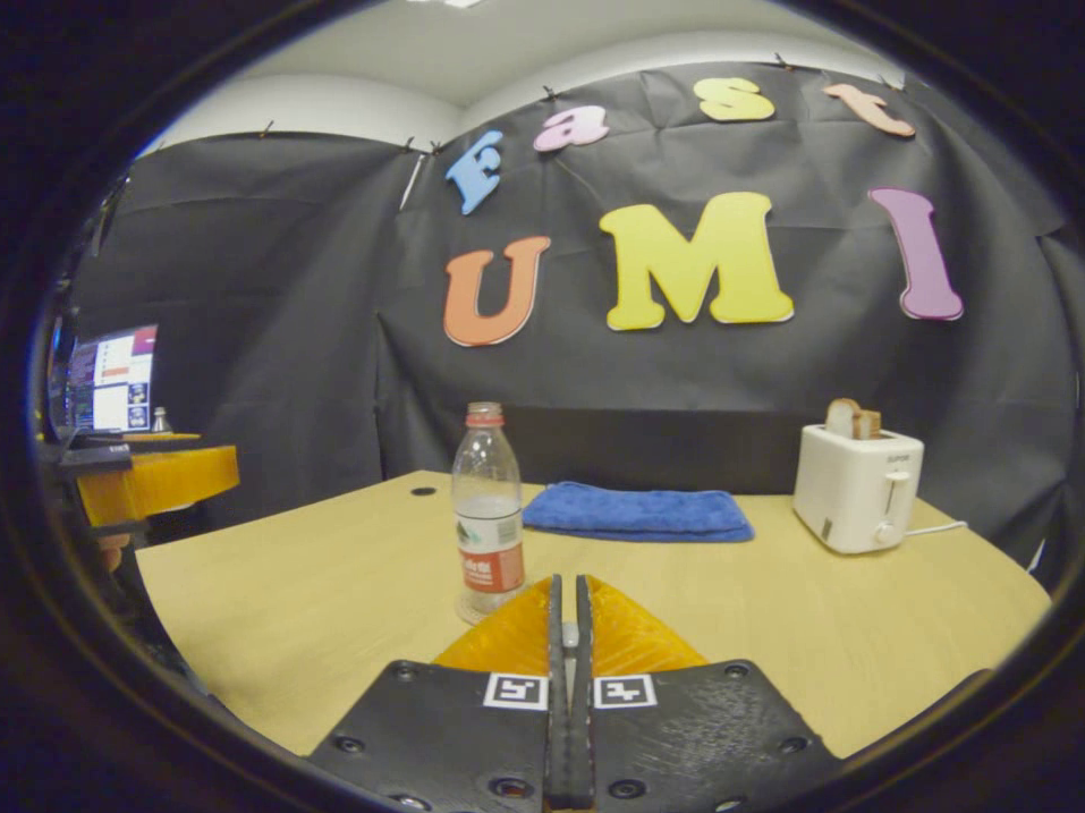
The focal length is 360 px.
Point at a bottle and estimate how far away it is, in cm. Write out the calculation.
Pixel: (486, 468)
Endpoints: (455, 510), (521, 507)
Size in the image = sqrt((521 - 455)**2 + (510 - 507)**2) = 66 px
True size ~ 5.9 cm
Distance = focal length * true size / size in the image = 360 * 5.9 / 66 = 32.2 cm
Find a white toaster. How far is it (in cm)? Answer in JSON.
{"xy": [855, 491], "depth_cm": 32.9}
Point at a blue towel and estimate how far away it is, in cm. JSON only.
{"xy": [587, 511], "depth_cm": 56.9}
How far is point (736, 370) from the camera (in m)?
0.595
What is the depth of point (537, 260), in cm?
79.5
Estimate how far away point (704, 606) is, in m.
0.310
